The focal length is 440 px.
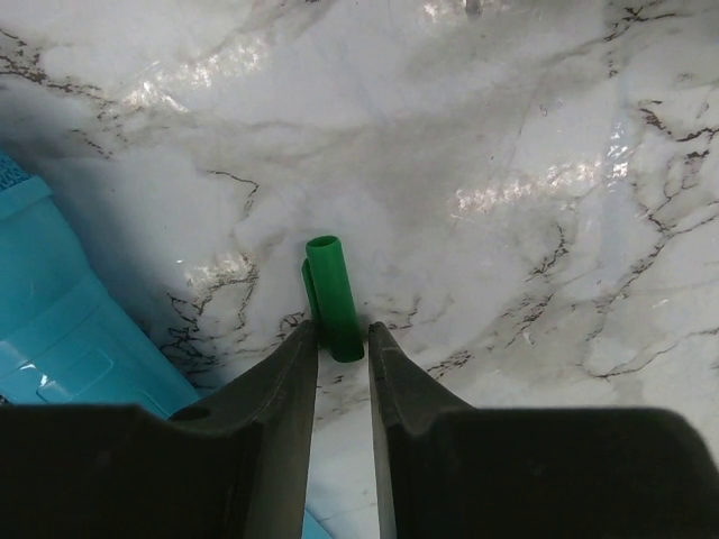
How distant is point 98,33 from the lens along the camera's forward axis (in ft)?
0.367

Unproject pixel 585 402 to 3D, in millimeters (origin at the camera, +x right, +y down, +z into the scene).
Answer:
(90, 52, 176)

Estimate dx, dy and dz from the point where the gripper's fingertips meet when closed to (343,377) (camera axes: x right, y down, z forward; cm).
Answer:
(-0.1, 1.9, 1.3)

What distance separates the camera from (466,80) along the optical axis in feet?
0.405

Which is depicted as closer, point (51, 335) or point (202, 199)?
point (51, 335)

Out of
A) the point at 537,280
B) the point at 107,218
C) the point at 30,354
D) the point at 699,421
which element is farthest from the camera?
the point at 699,421

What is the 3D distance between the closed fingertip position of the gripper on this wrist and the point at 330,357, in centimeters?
1.5

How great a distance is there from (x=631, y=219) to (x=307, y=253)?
0.108m

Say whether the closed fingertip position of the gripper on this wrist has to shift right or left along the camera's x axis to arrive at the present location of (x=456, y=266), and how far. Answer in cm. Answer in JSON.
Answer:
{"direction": "right", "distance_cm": 3.8}

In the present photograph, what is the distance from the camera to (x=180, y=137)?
0.124 meters

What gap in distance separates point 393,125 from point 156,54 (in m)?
0.066

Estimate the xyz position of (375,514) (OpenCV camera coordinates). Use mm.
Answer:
(6, 107, 194)

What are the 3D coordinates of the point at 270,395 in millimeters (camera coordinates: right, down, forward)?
(-17, 23, 82)

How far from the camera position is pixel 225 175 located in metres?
0.129

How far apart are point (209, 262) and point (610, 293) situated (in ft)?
0.455

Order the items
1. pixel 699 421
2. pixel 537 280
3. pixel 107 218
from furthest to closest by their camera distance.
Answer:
pixel 699 421
pixel 537 280
pixel 107 218

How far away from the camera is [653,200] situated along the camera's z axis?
14.3cm

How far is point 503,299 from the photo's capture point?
0.504 ft

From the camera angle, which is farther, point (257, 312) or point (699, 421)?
point (699, 421)

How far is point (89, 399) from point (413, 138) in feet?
0.378

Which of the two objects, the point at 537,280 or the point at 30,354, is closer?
the point at 30,354

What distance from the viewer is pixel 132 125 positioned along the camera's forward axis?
12.1 cm

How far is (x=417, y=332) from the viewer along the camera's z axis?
15.6cm

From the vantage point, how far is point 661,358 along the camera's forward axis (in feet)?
0.557

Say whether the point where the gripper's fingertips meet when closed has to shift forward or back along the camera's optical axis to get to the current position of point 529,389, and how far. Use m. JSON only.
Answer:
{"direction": "forward", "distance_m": 0.022}

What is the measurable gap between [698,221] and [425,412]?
134 millimetres

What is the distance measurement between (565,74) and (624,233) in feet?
0.187
